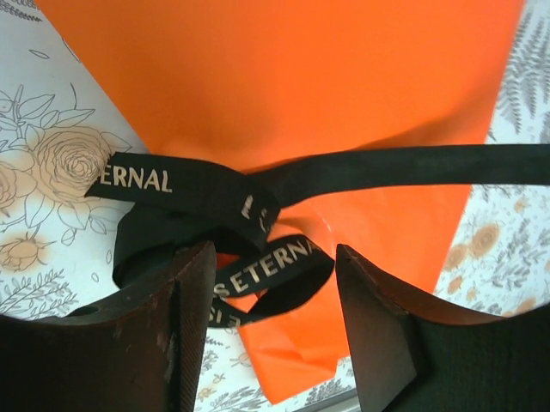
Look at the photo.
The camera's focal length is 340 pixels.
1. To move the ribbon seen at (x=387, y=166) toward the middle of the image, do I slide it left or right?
left
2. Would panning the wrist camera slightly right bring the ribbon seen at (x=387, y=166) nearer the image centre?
yes
